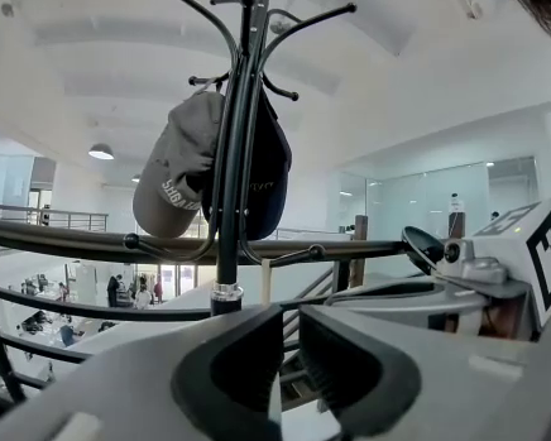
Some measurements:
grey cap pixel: (175, 182)
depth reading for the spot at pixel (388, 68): 199 cm.
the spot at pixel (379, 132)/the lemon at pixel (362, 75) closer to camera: Lemon not found.
